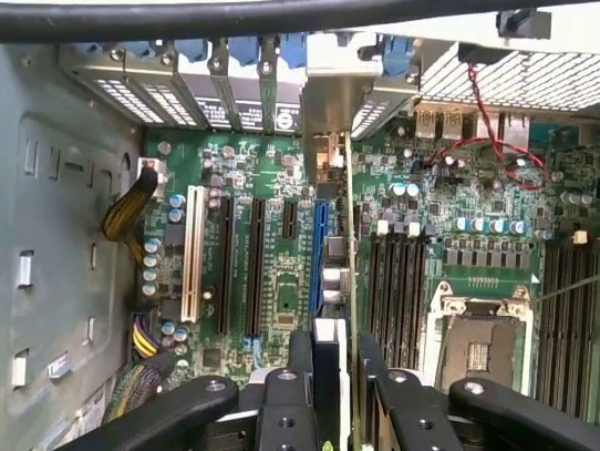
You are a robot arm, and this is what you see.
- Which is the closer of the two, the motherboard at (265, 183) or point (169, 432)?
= point (169, 432)
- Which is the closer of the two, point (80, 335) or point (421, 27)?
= point (421, 27)
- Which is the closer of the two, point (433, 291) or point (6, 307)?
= point (6, 307)
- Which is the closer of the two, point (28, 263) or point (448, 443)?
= point (448, 443)
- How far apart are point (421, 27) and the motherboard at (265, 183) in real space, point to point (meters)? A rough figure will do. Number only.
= 0.16
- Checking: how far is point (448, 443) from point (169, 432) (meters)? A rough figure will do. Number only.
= 0.05
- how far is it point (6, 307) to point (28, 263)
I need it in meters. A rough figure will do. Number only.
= 0.02
